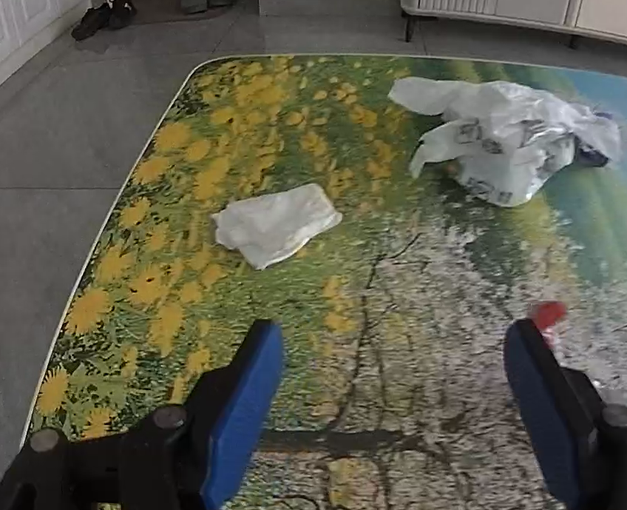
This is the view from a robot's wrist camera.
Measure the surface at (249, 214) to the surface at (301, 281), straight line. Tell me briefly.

Taking depth into account, the surface at (249, 214) and the surface at (301, 281) are 5.7 cm apart.

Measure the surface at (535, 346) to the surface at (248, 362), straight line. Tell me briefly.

Taking depth into account, the surface at (535, 346) and the surface at (248, 362) are 6.6 cm apart.

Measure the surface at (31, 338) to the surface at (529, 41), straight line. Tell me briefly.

Taking depth into account, the surface at (31, 338) and the surface at (529, 41) are 193.0 cm apart.

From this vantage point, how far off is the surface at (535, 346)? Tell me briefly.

Measured from the camera, the surface at (535, 346) is 9.6 cm away.

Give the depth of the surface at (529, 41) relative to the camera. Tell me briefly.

From where the picture was taken, the surface at (529, 41) is about 154.3 cm away.

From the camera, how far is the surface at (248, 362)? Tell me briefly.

The camera sees the surface at (248, 362) at a depth of 10.0 cm.

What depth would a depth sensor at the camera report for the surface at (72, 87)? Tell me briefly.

From the viewpoint of this photo, the surface at (72, 87) is 148.8 cm away.

